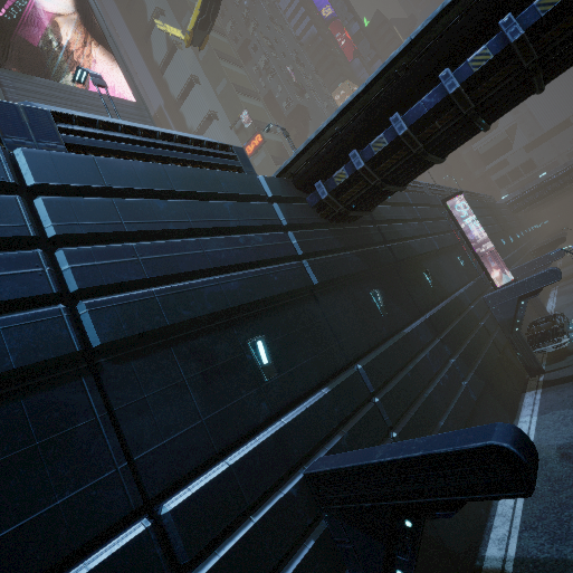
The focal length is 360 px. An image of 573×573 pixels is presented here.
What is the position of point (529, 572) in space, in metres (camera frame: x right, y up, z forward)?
(5.68, -6.69, 8.36)

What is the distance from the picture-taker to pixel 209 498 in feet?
16.8

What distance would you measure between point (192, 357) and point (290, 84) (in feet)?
215

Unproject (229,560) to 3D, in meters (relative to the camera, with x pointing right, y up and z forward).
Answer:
(-0.82, -3.91, 4.91)

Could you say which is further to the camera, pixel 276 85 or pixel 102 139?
pixel 276 85

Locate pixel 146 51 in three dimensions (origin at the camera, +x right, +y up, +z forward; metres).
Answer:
(-20.81, 34.73, 53.61)

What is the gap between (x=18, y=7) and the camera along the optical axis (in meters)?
41.0

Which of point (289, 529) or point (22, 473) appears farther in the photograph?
point (289, 529)

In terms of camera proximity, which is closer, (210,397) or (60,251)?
(60,251)

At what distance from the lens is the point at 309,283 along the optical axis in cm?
953

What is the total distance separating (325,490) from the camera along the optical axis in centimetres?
626

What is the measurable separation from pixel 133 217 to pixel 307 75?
223 feet

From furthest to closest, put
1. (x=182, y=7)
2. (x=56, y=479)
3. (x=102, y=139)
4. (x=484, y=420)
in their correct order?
(x=182, y=7) > (x=484, y=420) > (x=102, y=139) > (x=56, y=479)

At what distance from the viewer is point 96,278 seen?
5.51 metres

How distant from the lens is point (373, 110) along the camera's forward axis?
376 inches

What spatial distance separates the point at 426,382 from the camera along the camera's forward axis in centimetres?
1142

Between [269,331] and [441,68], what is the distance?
7.33m

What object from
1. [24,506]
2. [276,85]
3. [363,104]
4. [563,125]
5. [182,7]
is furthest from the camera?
[563,125]

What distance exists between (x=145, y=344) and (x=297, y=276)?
4.53m

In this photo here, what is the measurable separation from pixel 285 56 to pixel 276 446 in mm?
70961

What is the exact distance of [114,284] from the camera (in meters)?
5.69

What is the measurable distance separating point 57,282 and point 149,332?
4.97 ft

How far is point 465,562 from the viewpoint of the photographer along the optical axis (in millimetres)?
8936
